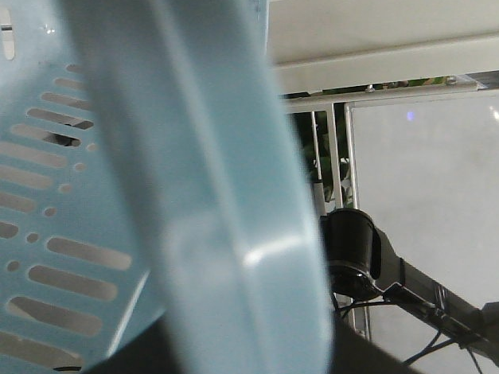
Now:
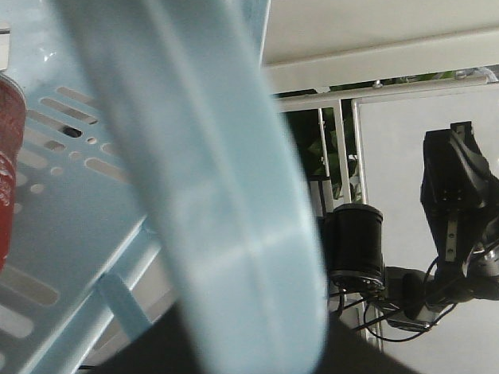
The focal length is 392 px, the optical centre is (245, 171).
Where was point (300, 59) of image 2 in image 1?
[294, 62]
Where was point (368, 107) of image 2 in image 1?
[361, 111]
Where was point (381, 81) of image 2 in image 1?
[374, 86]
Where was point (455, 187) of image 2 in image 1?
moved
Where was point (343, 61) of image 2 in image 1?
[337, 65]
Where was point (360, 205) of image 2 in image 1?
[352, 210]
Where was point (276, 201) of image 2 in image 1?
moved
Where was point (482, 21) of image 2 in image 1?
[474, 29]
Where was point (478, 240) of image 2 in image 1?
moved
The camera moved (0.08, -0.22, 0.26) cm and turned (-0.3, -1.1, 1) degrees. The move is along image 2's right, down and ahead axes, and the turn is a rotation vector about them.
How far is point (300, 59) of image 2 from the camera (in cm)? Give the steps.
Same point in image 1: (294, 62)
Lens distortion: small
Corrected for the turn = (294, 62) rotated by (0.3, 1.1, -1) degrees = (300, 59)
Parallax in x = 300 - 300 = 0 px, too small to triangulate
Depth ~ 117.2 cm
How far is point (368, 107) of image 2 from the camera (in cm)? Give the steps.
Same point in image 1: (361, 111)
Lens distortion: small
Corrected for the turn = (361, 111) rotated by (0.3, 1.1, -1) degrees = (368, 106)
Parallax in y = 106 - 107 = -1 px, too small to triangulate
Depth ~ 99.5 cm
